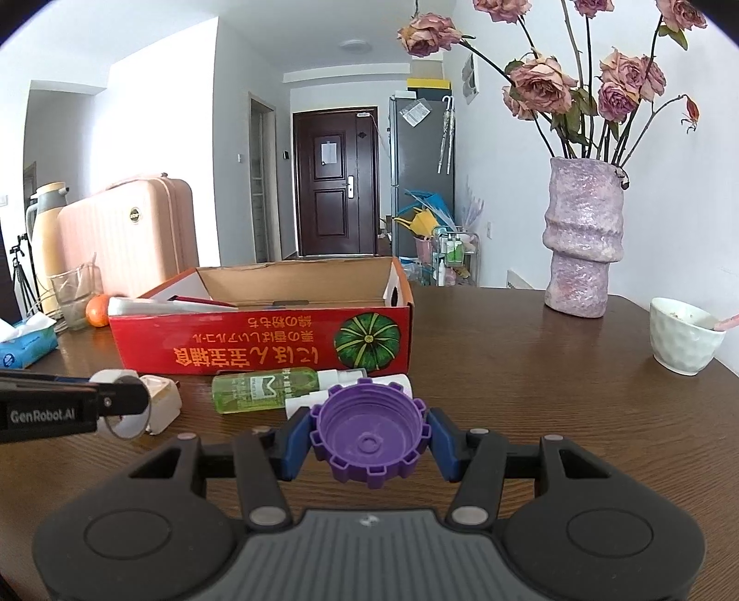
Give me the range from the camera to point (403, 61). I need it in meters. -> About 3.283 metres
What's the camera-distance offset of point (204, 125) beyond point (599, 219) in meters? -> About 1.821 metres
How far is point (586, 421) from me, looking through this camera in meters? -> About 0.244 metres
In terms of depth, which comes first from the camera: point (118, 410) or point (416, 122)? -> Point (118, 410)
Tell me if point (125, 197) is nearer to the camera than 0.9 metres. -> Yes
